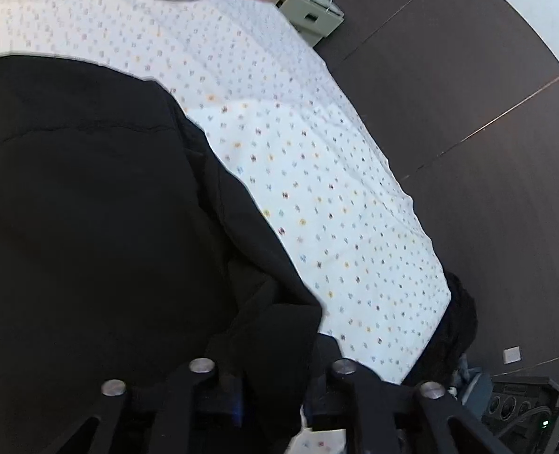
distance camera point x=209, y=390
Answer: around 2.8 in
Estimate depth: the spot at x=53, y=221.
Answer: around 5.4 in
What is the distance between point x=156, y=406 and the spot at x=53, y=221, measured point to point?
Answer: around 5.6 in
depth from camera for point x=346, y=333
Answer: around 12.6 in
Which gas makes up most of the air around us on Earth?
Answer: Nitrogen
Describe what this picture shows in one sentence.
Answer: A dark gripper is at a piece of black cloth spread on a bed with a white patterned sheet, beside a brownish-grey floor.
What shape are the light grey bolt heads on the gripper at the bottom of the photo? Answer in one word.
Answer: Round
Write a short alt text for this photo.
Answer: Black fabric lies on a white sheet with a small print, with a dark gripper at the bottom edge.
